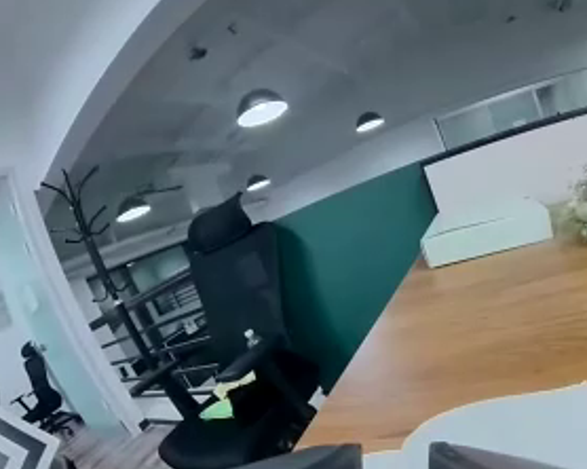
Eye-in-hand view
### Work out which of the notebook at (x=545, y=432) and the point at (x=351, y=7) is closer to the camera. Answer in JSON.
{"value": "notebook at (x=545, y=432)"}

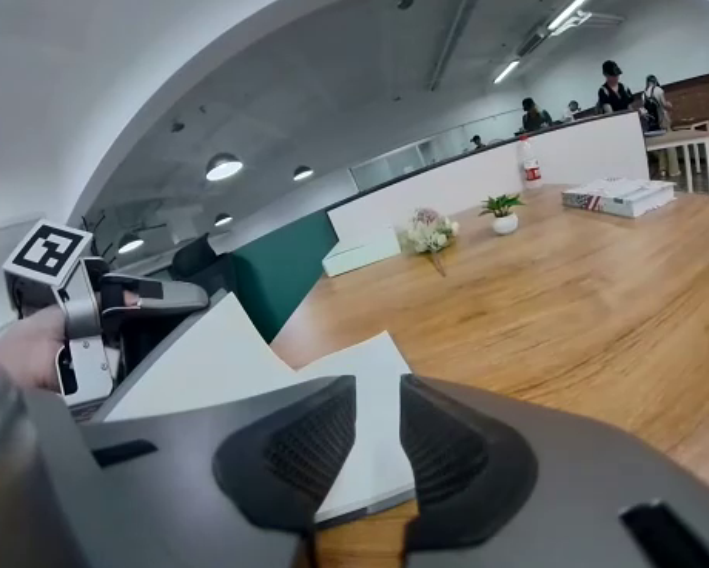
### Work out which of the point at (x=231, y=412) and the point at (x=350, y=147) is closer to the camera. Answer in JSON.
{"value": "point at (x=231, y=412)"}

